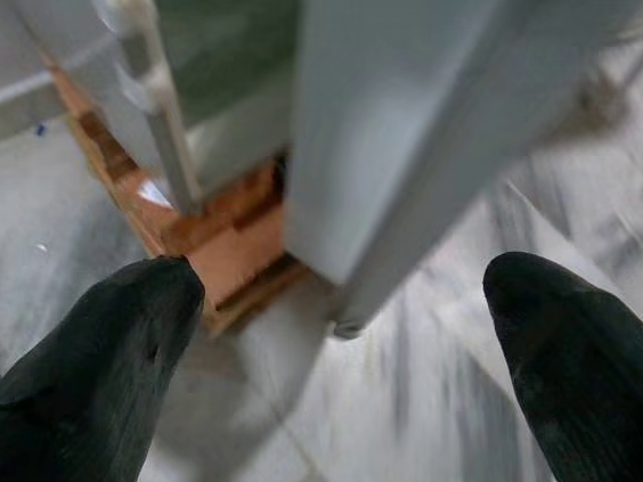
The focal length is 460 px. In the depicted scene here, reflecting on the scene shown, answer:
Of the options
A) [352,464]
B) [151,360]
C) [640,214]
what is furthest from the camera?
[640,214]

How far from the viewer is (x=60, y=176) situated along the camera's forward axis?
83.0 centimetres

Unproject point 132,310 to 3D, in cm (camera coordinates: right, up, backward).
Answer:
(-2.9, -1.1, -7.0)

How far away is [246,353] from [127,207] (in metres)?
0.293

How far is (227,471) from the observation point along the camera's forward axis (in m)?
0.665

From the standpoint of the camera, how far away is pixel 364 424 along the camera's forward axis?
715 mm

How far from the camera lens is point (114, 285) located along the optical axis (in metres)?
0.074

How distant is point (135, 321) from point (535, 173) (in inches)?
38.33

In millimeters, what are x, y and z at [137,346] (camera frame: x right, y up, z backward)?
(-28, -16, -69)

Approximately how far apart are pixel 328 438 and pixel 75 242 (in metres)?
0.539

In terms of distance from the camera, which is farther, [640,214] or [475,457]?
[640,214]

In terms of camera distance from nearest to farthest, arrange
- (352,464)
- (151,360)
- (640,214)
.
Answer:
(151,360) < (352,464) < (640,214)

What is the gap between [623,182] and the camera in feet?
3.065

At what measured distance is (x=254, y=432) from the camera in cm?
69.0

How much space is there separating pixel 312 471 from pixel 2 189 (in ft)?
2.398

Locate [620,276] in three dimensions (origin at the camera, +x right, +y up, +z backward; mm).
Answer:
(559, -66, -864)

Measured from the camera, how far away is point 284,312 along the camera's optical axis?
0.762m

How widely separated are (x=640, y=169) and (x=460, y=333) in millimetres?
541

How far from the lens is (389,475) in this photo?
0.692m

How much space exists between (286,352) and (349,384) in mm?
113

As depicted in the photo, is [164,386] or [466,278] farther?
[466,278]

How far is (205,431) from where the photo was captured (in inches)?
26.80

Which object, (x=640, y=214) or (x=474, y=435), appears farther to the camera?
(x=640, y=214)
